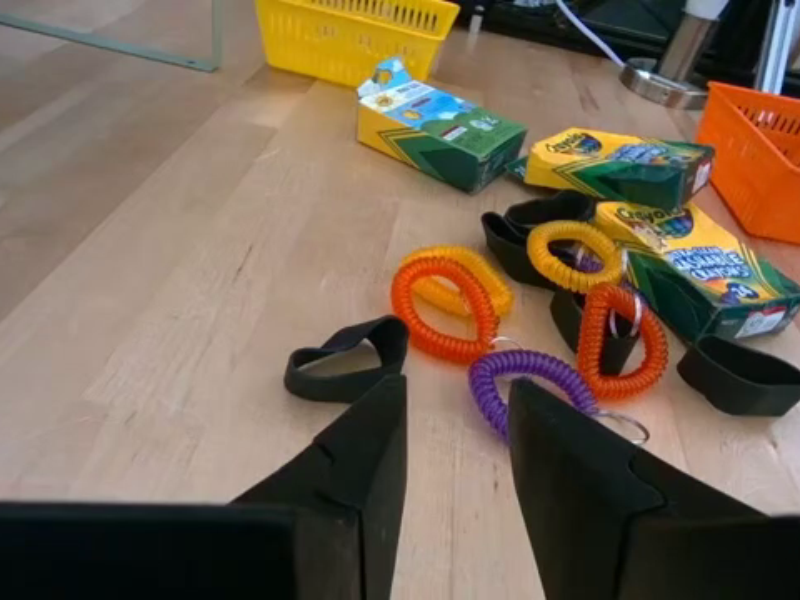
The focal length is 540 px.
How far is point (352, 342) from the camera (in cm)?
25.2
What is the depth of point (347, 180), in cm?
39.5
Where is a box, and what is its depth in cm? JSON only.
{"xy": [422, 125], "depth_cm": 41.0}
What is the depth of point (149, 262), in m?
0.299
